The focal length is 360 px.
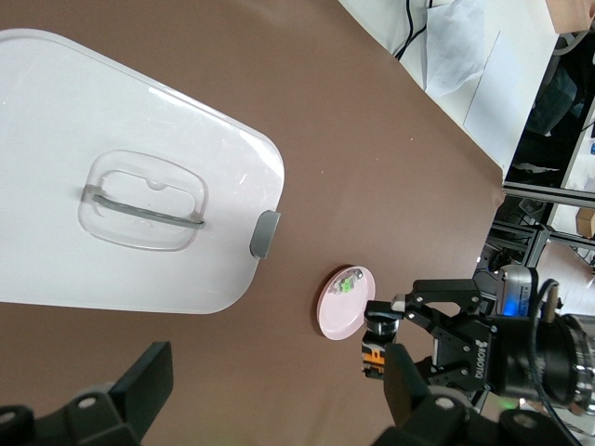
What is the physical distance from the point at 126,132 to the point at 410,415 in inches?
13.47

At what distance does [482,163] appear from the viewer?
111.4 cm

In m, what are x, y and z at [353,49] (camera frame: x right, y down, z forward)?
(0.102, -0.339, 0.685)

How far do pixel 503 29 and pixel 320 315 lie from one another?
953 mm

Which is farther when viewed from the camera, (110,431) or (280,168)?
(280,168)

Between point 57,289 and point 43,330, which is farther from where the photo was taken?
point 43,330

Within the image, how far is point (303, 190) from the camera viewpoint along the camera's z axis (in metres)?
0.695

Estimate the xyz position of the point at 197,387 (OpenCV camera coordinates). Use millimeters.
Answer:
(-188, 294, 654)

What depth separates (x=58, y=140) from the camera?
1.022 ft

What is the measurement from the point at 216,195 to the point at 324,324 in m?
0.498

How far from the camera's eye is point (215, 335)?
2.139ft

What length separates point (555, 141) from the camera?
189.3 centimetres

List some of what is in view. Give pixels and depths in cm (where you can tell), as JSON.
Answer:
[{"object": "pink plate", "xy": [336, 311], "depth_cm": 82.8}, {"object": "small green-and-silver switch", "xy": [349, 283], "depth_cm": 82.2}, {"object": "box", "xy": [56, 102], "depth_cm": 30.4}, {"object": "orange switch", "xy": [374, 351]}]

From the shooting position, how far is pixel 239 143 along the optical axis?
0.419m

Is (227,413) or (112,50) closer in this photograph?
(112,50)

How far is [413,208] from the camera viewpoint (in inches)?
36.97

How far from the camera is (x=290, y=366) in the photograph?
2.608 feet

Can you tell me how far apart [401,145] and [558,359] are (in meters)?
0.622
